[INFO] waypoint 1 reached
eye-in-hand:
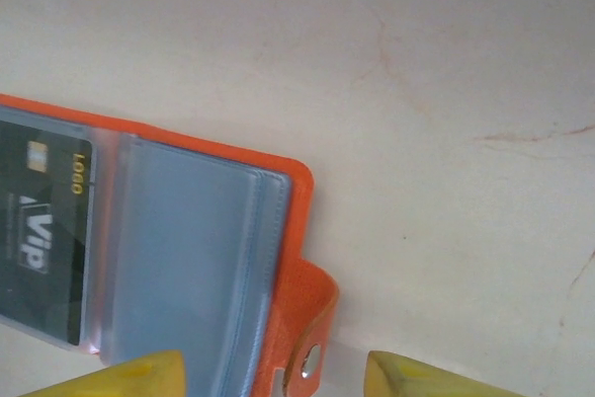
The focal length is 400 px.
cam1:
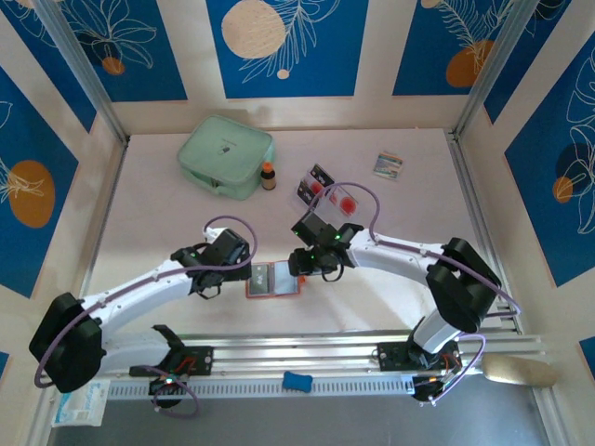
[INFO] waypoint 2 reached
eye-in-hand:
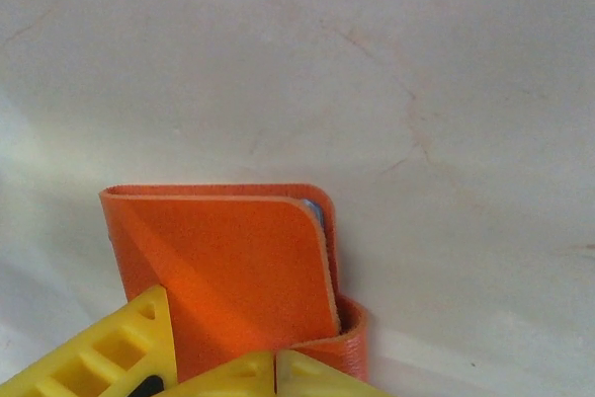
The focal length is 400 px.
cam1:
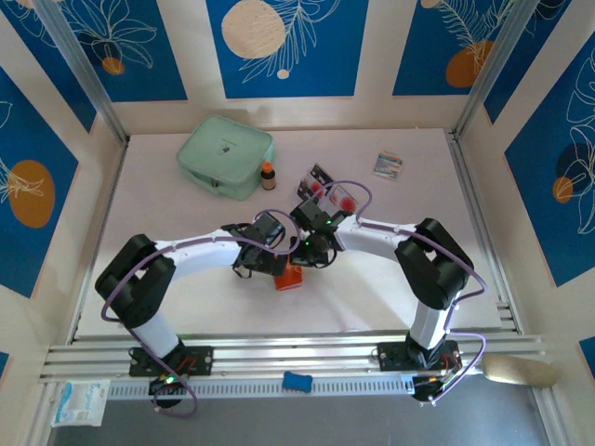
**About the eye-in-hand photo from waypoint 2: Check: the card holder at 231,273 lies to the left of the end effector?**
yes

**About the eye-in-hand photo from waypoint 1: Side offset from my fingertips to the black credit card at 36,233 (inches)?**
left 3.8 inches

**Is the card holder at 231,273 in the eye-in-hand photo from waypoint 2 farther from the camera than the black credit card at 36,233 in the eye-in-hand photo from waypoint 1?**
no

